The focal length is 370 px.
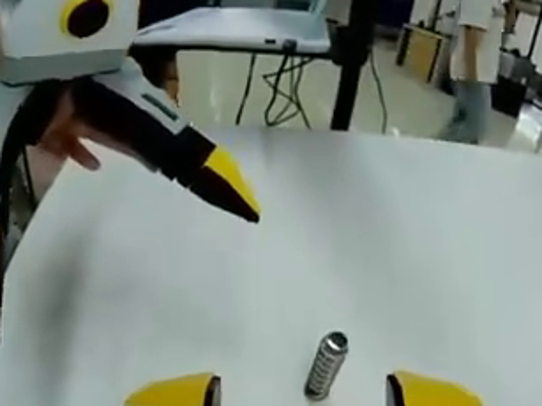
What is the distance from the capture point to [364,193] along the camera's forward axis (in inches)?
17.12

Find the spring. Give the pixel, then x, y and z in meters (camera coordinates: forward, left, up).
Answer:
(327, 362), at (0.190, -0.030, -0.087)

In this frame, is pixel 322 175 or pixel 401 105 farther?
pixel 401 105

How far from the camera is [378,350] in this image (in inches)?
9.66

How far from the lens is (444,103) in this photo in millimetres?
4008

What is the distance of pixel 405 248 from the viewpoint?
35.3 centimetres

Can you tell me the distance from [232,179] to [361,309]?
14.7 cm

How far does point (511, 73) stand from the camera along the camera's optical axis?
13.767ft

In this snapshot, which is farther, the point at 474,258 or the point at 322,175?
the point at 322,175

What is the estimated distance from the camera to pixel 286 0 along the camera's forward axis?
489.9cm

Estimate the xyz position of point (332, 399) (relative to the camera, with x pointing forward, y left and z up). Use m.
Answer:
(0.209, -0.038, -0.123)

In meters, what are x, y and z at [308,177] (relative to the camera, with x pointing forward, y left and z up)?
(0.450, -0.045, 0.031)

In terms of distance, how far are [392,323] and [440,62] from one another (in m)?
4.94

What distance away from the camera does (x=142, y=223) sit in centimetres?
33.6

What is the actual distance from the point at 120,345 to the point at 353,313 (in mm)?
173

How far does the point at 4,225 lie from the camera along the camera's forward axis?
125 millimetres

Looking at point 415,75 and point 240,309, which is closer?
point 240,309

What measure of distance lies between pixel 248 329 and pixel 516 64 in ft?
18.31
